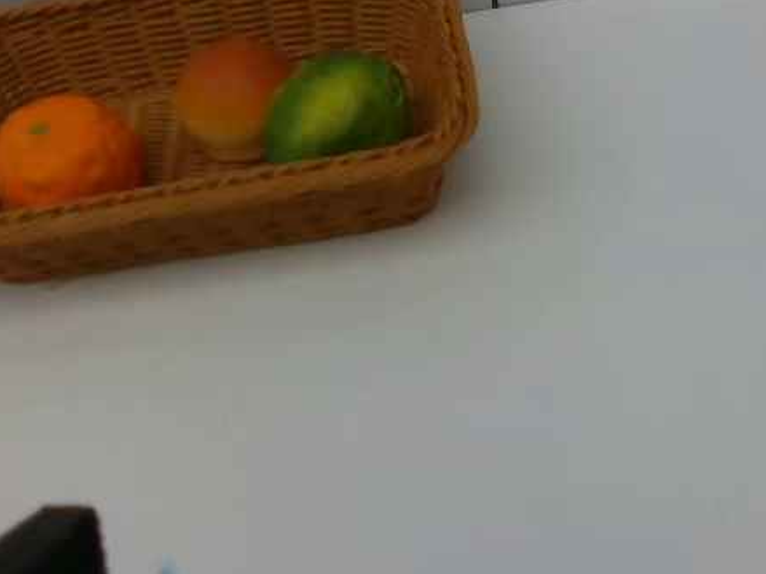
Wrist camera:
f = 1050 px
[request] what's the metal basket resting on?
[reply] it's a woven wicker-style basket, not metal, and it's on a white surface
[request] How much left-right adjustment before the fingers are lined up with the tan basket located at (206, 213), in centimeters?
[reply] 12.3 centimetres to the left, roughly.
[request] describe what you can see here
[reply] a brown woven basket sits on a white surface, holding an orange, a reddish-yellow round fruit and a green fruit. most of the surface in front of it is empty. a blurry dark shape pokes in at the bottom left corner.
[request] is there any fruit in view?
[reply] yes, there is
